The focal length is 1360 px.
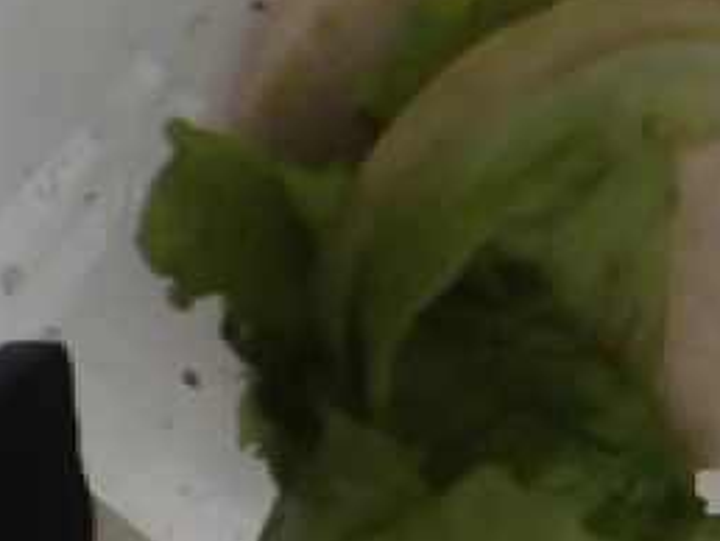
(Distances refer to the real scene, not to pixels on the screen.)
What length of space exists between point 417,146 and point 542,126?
1.3 cm

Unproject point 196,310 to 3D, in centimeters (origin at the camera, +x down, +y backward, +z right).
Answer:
(0.5, -19.1, -2.1)

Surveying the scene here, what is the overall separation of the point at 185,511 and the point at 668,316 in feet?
0.28

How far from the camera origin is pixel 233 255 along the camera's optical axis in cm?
13.8

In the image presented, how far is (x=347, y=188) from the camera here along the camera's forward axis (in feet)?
0.45

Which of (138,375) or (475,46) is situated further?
(138,375)

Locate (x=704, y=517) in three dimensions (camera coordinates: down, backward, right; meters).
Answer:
(0.030, -0.167, 0.042)

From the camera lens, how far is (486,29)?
0.14 m

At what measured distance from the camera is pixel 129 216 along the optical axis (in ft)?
0.60

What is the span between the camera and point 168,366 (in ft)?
0.65

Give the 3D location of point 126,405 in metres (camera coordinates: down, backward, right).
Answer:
(0.018, -0.202, -0.032)

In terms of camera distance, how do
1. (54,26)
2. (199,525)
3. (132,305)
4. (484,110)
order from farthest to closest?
(199,525), (132,305), (54,26), (484,110)

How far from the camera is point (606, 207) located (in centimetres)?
14.4

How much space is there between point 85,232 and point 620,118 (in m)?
0.08

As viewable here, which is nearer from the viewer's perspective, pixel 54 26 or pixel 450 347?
pixel 450 347

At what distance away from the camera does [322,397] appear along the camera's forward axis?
0.14 meters

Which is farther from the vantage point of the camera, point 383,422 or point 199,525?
point 199,525

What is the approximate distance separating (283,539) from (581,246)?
0.139ft

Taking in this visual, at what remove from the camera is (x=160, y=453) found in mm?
206

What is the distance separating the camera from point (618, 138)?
13.7cm

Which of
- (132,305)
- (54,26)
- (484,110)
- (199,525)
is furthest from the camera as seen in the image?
(199,525)

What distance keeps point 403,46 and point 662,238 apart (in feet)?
0.12
